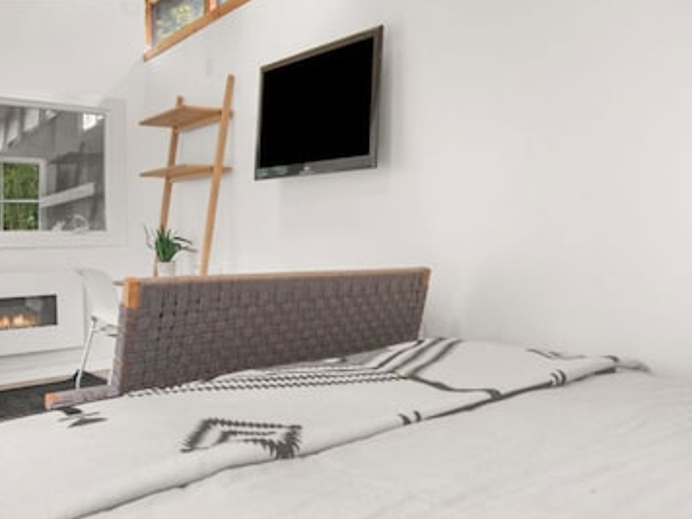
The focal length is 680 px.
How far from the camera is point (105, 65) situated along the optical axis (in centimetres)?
523

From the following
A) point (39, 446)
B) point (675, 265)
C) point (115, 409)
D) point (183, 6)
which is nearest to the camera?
point (39, 446)

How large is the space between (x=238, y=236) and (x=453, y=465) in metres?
3.24

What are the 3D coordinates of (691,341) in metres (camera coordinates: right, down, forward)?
(0.96, 0.22, 1.76)

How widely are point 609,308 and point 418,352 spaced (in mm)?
675

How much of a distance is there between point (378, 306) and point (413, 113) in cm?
98

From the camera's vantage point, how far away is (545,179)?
2.22 m

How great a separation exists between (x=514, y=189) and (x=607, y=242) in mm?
434

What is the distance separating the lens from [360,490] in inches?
35.3

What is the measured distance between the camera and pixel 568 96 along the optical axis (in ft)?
7.02

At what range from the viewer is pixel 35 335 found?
4771mm

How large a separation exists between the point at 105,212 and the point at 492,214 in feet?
11.9

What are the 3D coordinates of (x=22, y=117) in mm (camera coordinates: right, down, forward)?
(-2146, -939, 5127)

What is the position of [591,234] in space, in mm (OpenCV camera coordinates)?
(772, -82, 2060)

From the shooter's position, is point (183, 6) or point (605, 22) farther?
point (183, 6)

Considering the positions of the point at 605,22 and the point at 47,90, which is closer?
the point at 605,22

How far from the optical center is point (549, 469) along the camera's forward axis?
37.4 inches

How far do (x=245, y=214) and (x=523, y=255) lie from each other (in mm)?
2081

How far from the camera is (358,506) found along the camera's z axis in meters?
0.84

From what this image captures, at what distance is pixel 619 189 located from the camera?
6.46ft

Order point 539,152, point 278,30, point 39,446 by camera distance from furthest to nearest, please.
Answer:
1. point 278,30
2. point 539,152
3. point 39,446

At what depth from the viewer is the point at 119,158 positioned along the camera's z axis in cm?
528
